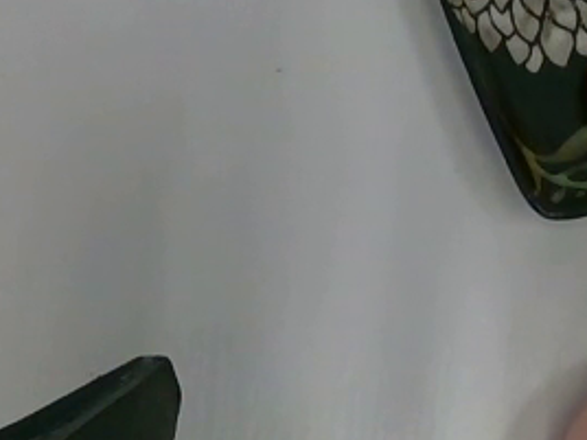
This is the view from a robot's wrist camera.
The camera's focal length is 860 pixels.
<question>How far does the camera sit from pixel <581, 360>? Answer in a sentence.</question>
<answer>In this image, the depth of pixel <581, 360> is roughly 35.2 cm.</answer>
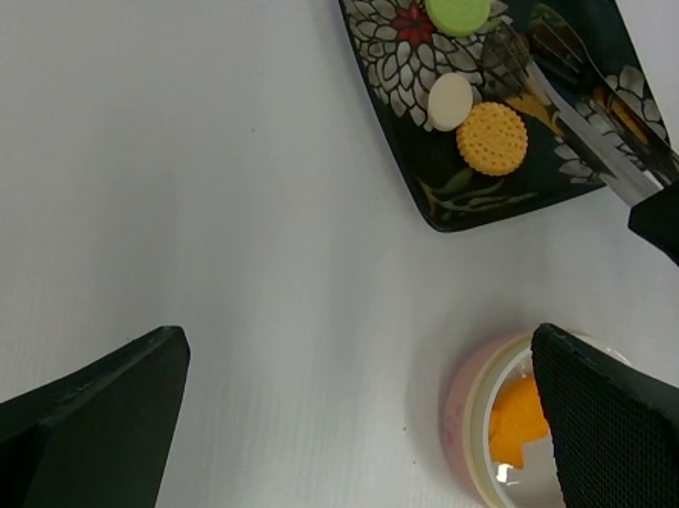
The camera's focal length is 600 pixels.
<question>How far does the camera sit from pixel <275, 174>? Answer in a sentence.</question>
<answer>In this image, the depth of pixel <275, 174> is roughly 36.1 cm.</answer>
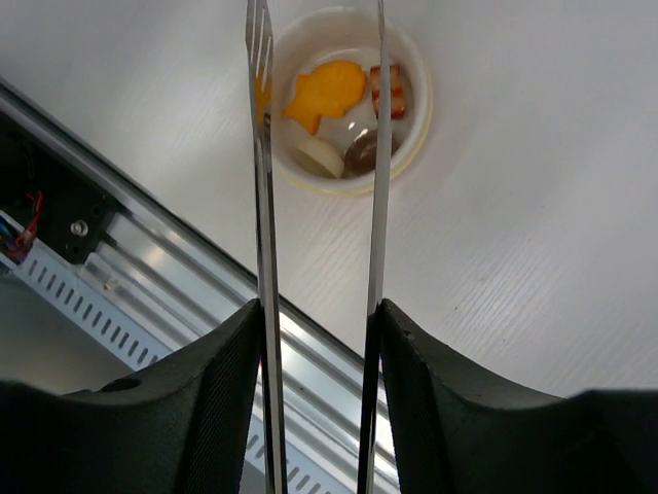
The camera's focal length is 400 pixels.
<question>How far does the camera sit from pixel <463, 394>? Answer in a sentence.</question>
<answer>In this image, the depth of pixel <463, 394> is roughly 6.8 cm.</answer>
